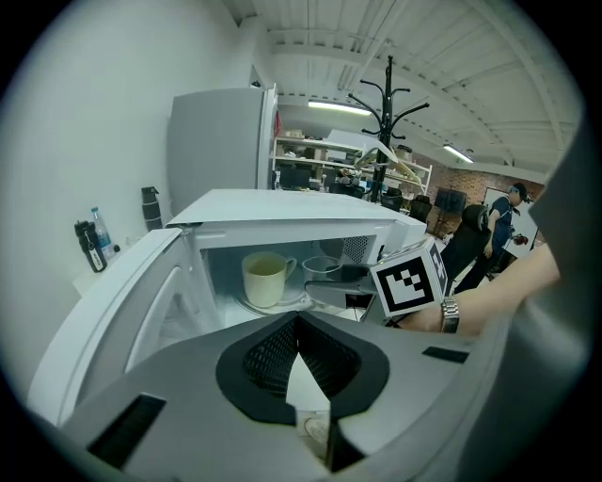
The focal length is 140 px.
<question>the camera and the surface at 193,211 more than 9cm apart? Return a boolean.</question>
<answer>true</answer>
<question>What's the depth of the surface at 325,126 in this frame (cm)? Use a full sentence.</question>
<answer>The camera sees the surface at 325,126 at a depth of 292cm.</answer>
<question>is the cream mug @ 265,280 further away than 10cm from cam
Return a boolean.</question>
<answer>true</answer>
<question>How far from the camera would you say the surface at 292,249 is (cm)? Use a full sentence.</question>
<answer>Measured from the camera, the surface at 292,249 is 49cm away.</answer>
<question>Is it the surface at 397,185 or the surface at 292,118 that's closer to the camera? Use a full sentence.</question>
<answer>Depth-wise, of the surface at 397,185 and the surface at 292,118, the nearer is the surface at 292,118.</answer>
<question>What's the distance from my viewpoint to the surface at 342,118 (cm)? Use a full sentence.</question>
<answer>Relative to the camera, the surface at 342,118 sits at a depth of 278cm.</answer>
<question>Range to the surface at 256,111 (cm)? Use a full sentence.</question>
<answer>The range from the camera to the surface at 256,111 is 52cm.</answer>
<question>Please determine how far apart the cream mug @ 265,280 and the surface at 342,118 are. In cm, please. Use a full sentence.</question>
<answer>The Euclidean distance from the cream mug @ 265,280 to the surface at 342,118 measures 409cm.</answer>
